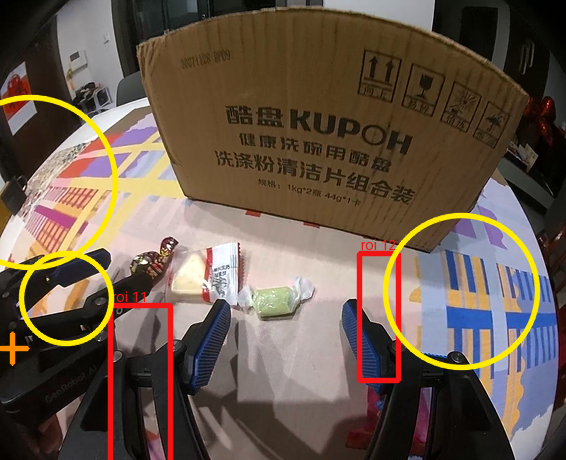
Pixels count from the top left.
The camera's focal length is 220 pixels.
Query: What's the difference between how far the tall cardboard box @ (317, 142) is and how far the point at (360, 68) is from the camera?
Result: 0.041m
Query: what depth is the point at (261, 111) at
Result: 0.102m
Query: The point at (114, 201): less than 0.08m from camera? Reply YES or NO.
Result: NO
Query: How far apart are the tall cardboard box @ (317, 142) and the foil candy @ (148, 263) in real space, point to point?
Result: 0.140m
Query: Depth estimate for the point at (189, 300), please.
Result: 0.137m
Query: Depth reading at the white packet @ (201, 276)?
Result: 0.139m
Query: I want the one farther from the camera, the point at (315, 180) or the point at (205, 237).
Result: The point at (205, 237)
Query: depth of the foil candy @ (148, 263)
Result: 0.137m
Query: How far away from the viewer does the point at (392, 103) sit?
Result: 0.077m
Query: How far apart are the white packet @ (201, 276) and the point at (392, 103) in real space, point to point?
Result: 0.151m
